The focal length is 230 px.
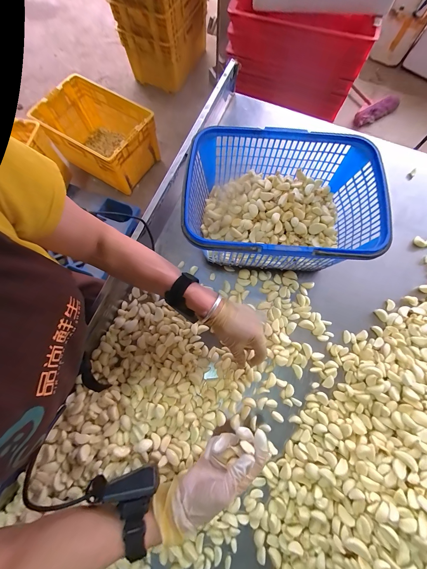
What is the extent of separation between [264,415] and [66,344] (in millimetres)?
363

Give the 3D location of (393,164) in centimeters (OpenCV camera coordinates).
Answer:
(46.3, -30.8, 60.4)

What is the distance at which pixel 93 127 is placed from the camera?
5.532 ft

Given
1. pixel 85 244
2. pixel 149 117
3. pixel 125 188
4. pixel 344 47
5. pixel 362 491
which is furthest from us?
pixel 125 188

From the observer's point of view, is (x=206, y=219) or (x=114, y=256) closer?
(x=114, y=256)

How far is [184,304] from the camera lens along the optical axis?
0.380 meters

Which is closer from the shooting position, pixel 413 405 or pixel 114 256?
pixel 114 256

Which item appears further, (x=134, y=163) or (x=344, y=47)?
(x=134, y=163)

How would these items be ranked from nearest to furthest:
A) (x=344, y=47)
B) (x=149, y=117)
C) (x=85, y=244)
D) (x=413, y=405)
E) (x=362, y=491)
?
(x=85, y=244)
(x=362, y=491)
(x=413, y=405)
(x=344, y=47)
(x=149, y=117)

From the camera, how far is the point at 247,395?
459 mm

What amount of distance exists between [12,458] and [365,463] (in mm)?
478

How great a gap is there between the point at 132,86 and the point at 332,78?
1526mm

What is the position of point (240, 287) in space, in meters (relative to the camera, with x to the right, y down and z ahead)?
(0.058, 0.006, 0.498)

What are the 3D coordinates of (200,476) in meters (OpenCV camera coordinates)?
(-0.020, 0.286, 0.350)

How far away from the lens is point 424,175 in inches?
23.01

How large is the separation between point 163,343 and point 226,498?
24.5 centimetres

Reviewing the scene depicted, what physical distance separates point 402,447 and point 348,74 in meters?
1.470

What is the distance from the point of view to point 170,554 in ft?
1.264

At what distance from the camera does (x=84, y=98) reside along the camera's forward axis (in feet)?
5.010

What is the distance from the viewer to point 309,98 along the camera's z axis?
3.962 ft

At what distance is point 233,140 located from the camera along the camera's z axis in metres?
0.438

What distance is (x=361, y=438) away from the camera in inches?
15.95

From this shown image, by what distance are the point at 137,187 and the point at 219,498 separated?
5.477 ft
